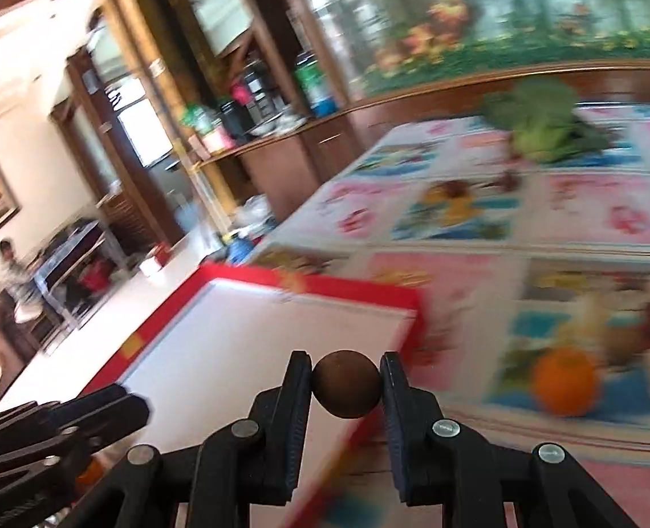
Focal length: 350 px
1. Depth of the table at (634, 227) from the viewer, in mm? Reply in plain English.
The estimated depth of the table at (634, 227) from the camera is 202 mm.
2. Say the depth of the point at (234, 379). In mm, please. Reply in plain English.
In camera coordinates, the point at (234, 379) has a depth of 255 mm.
3. Which is closer to where the photo was taken from, the point at (609, 309) or the point at (133, 8)? Reply in plain English.
Between the point at (609, 309) and the point at (133, 8), the one closer to the camera is the point at (609, 309).
